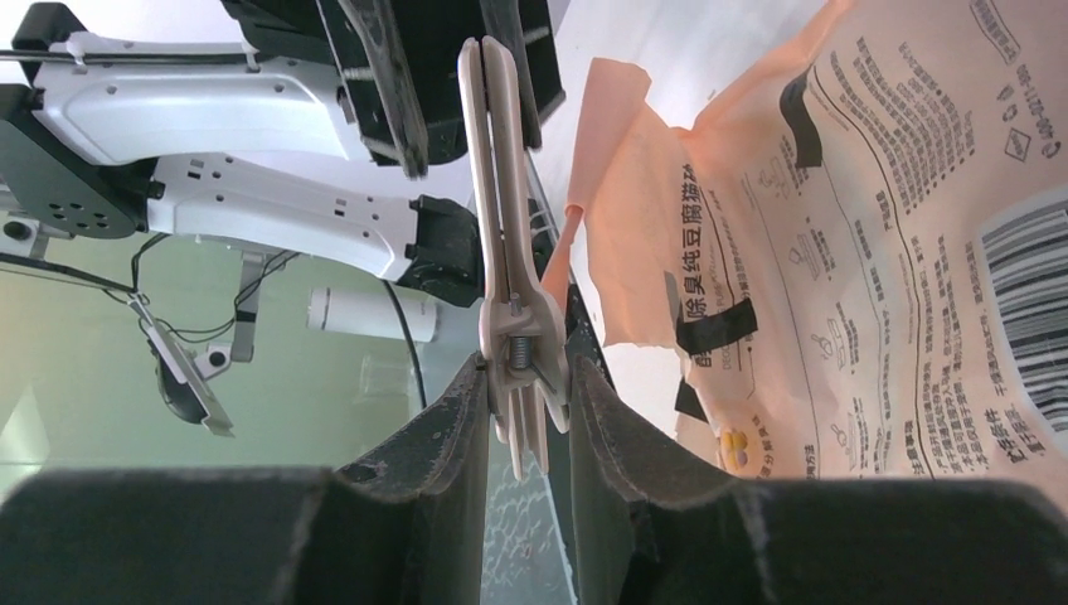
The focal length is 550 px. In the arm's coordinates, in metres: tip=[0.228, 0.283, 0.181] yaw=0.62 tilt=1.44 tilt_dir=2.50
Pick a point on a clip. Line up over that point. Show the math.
Clip: pixel (520, 315)
Spot straight below the gripper: (533, 364)
Error right in the picture ≈ 0.008 m (as if seen from straight overhead; perspective puts the point's pixel left of the landing spot)
Error up in the picture ≈ 0.010 m
Picture right, in the arm's axes = (cos(yaw), sin(yaw)) = (cos(0.62), sin(0.62)) = (0.814, 0.581)
Picture up, in the arm's axes = (-sin(yaw), cos(yaw)) = (-0.581, 0.814)
Move = error right · picture right + error up · picture up = 0.008 · (0.814, 0.581) + 0.010 · (-0.581, 0.814) = (0.001, 0.013) m
Target = tip + move = (0.228, 0.283) + (0.001, 0.013) = (0.229, 0.296) m
Length of the move = √(0.001² + 0.013²) = 0.013 m
Lined up already (within 0.02 m)? 0.013 < 0.02, so yes
